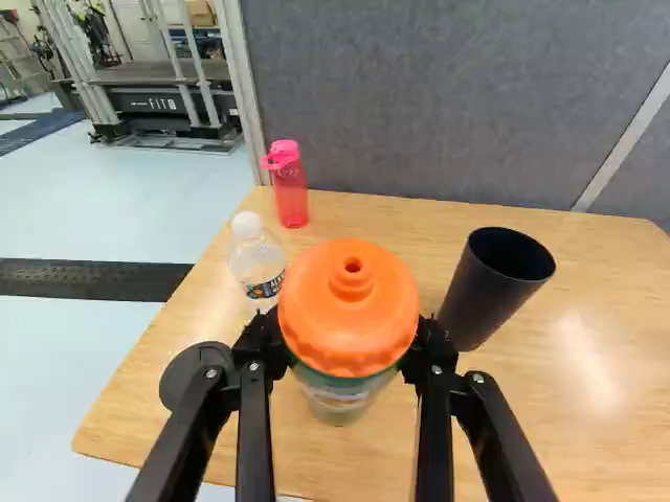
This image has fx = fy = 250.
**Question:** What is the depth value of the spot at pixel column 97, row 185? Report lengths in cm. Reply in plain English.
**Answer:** The depth of the spot at pixel column 97, row 185 is 200.5 cm.

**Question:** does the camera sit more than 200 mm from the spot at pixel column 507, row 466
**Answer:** no

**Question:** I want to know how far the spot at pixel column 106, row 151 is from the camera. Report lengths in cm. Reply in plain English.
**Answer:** The spot at pixel column 106, row 151 lies at roughly 248.5 cm from the camera.

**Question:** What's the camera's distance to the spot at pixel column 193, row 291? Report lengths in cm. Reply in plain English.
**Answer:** Along the camera's viewing axis, the spot at pixel column 193, row 291 is 42.1 cm out.

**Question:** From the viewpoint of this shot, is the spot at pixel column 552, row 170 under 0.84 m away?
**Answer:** yes

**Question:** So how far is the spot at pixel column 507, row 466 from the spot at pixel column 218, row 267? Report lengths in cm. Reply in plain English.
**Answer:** From the spot at pixel column 507, row 466 to the spot at pixel column 218, row 267 it is 48.0 cm.

